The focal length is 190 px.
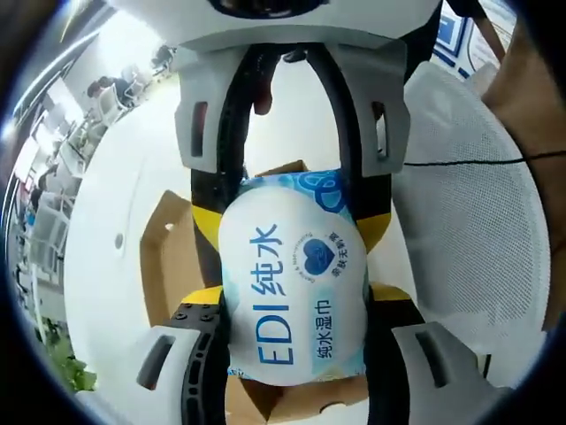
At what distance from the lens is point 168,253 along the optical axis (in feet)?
0.790

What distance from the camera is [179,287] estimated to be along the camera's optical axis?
0.702 ft

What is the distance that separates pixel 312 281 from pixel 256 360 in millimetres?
48

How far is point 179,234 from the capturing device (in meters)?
0.224

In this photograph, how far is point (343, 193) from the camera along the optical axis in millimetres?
85

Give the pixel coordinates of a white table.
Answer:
(97,266)

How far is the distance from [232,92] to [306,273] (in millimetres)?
79

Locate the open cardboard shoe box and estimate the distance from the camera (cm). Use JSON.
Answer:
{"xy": [168, 257], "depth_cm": 24.0}

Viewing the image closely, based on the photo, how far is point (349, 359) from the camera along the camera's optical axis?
62 mm

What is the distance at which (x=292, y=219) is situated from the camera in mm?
82

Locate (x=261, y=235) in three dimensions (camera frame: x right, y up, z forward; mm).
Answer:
(-13, -13, 83)

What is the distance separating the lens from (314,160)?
1.079 feet

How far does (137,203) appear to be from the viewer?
0.339 meters

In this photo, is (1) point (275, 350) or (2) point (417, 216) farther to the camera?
(2) point (417, 216)

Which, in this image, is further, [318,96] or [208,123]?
[318,96]

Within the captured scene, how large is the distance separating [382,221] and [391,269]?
0.205 m

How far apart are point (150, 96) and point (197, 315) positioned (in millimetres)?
3935

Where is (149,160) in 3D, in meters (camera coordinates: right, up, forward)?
(-0.388, 0.124, 0.394)

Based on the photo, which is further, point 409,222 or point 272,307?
point 409,222
